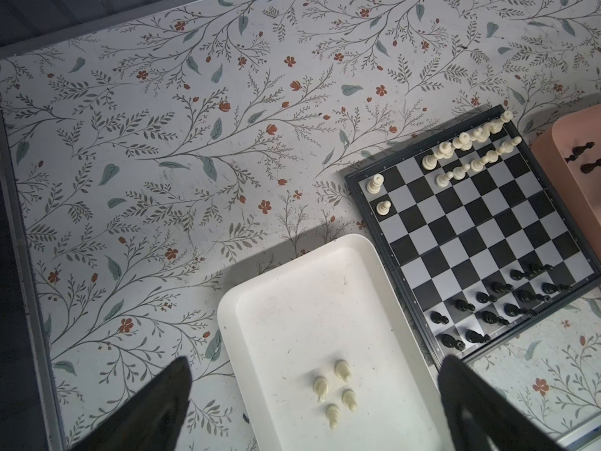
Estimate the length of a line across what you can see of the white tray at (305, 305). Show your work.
Real size ≈ 19.2 cm
Edge pixels: (243, 399), (414, 337)
Size in pixels = √((414 − 243)² + (399 − 337)²) = 182 px
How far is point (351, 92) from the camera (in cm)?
37.3
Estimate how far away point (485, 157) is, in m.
0.331
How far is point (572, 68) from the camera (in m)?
0.398
